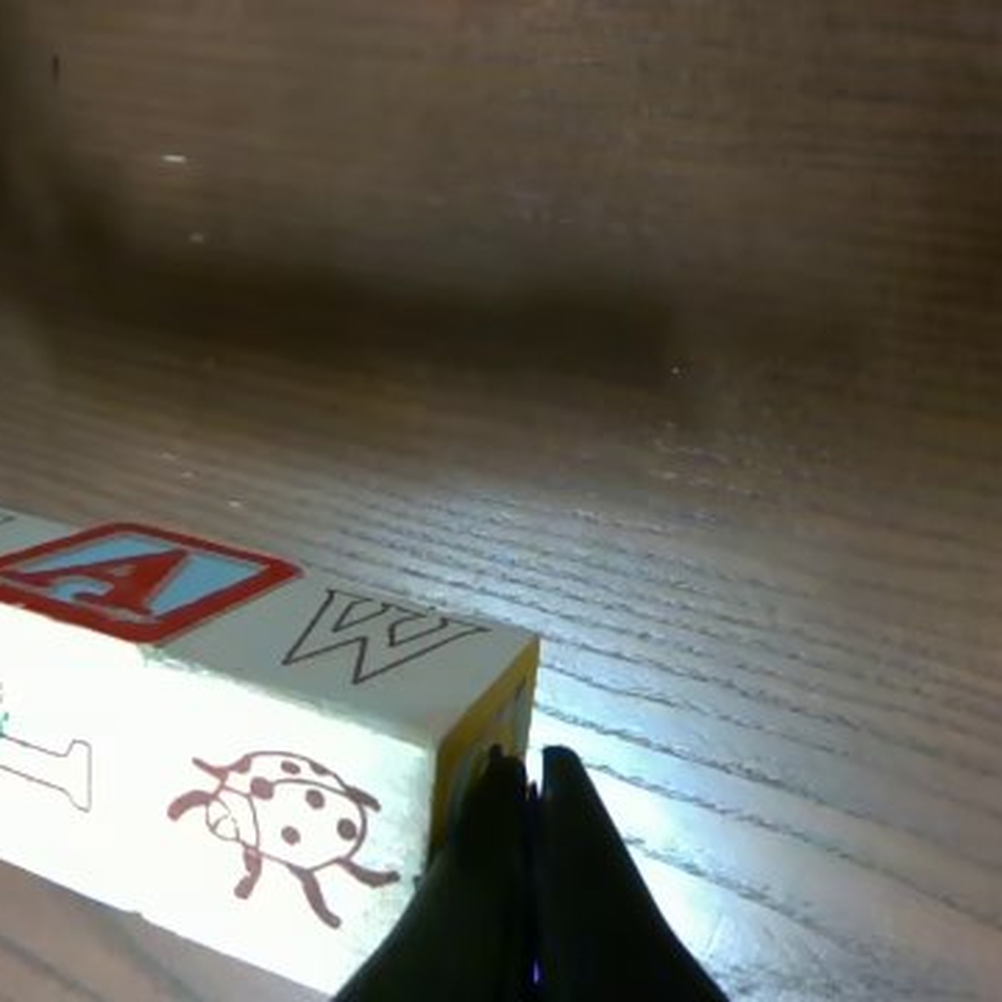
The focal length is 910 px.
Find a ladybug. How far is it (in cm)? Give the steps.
Position in the image: (282, 808)
Endpoints: (205, 791), (382, 885)
Apparent size = √((382 − 205)² + (885 − 791)²) = 200 px
Actual size ≈ 2.0 cm
Depth = focal length × actual size ÷ apparent size = 910 × 2.0 ÷ 200 = 9.1 cm
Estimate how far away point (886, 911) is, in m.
0.168
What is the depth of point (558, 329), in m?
0.174
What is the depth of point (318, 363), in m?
0.189
